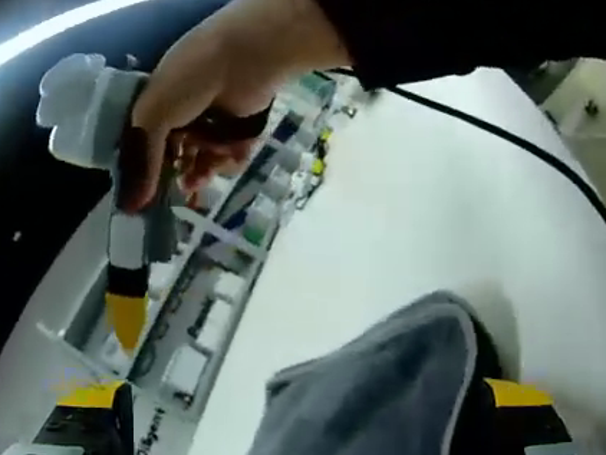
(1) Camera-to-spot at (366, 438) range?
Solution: 6.2 inches.
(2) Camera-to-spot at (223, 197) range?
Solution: 112.3 inches.
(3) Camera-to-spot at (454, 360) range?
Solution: 5.3 inches.
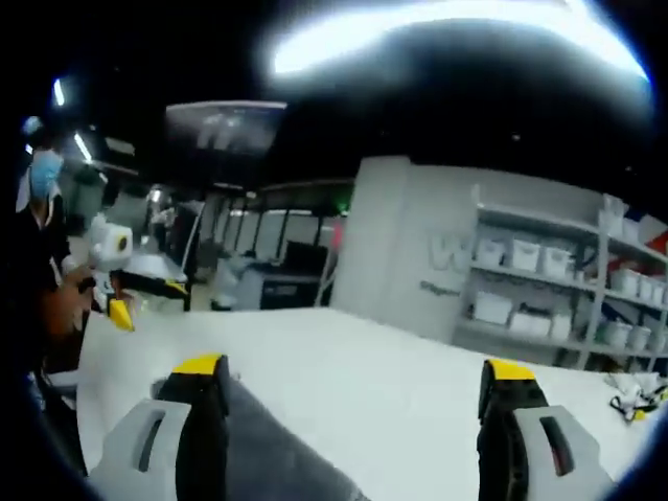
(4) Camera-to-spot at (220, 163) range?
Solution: 25.9 inches.
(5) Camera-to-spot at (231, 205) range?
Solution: 225.1 inches.
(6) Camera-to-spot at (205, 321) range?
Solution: 24.8 inches.
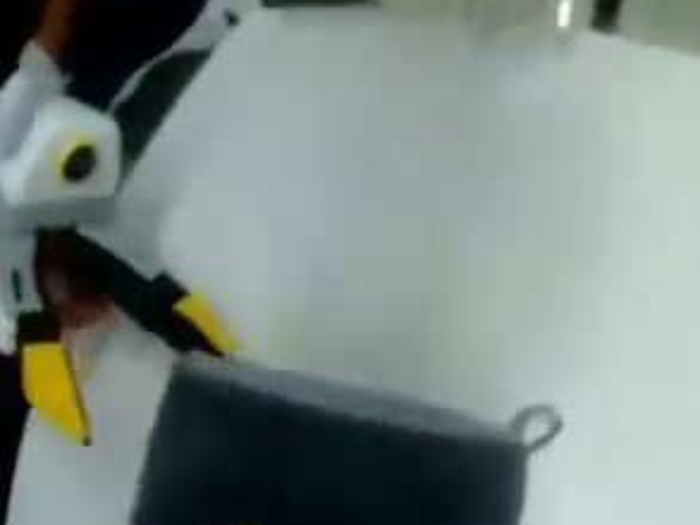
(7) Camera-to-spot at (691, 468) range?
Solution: 8.9 inches.
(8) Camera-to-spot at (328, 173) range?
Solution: 15.4 inches.
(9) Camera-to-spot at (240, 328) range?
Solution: 13.1 inches.
